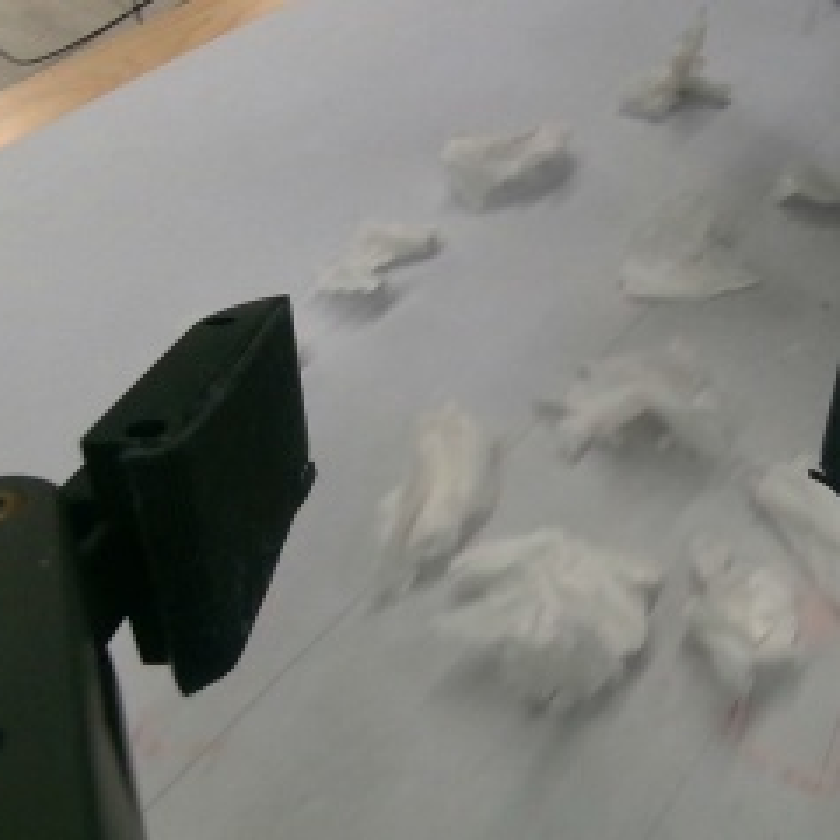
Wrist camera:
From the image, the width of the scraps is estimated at 5.3 centimeters.
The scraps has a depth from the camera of 19.8 centimeters.
